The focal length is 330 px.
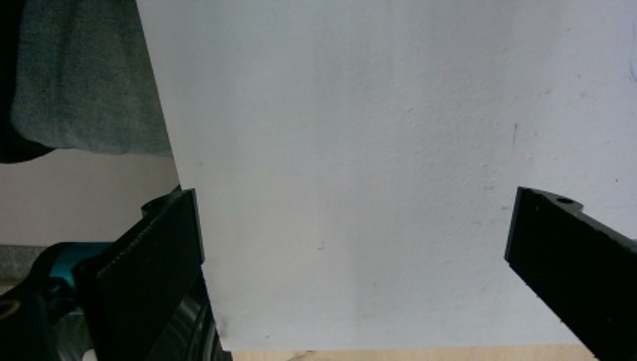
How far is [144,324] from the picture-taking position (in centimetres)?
7.0

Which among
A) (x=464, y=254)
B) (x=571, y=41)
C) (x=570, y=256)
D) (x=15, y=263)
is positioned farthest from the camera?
(x=15, y=263)

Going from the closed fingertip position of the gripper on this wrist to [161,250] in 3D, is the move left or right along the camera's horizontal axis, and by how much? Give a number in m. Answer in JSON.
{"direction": "left", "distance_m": 0.046}

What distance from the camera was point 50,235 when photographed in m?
1.007

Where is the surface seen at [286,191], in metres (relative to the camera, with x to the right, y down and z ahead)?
(-0.023, 0.008, 0.237)

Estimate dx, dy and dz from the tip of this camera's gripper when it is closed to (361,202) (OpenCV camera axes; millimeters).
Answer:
(23, 7, 123)

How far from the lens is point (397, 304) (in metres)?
0.263

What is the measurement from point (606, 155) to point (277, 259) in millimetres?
240

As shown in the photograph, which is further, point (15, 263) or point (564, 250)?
point (15, 263)

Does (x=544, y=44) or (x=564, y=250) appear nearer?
(x=564, y=250)

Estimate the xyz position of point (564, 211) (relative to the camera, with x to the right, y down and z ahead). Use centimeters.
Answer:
(5.9, 0.7, 7.7)

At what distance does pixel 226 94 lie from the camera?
0.217 meters

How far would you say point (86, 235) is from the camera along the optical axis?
1000mm

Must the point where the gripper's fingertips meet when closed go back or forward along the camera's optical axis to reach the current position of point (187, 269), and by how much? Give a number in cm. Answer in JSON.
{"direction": "back", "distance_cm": 2.3}

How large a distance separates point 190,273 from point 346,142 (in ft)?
0.496

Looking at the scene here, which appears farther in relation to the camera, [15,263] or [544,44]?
[15,263]

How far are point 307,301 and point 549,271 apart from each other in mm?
211

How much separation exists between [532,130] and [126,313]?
0.240 m

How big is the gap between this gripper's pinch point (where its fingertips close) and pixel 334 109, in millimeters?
118

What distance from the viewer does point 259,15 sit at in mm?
201

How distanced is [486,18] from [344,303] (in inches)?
8.80

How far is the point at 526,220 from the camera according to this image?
9.0 cm

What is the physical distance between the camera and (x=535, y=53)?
198 mm

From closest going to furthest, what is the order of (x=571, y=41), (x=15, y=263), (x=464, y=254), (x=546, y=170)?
(x=571, y=41)
(x=546, y=170)
(x=464, y=254)
(x=15, y=263)

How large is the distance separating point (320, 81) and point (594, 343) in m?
0.182

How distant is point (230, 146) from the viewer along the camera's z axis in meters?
0.229

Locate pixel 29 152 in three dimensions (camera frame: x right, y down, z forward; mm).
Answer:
(-315, -31, 353)
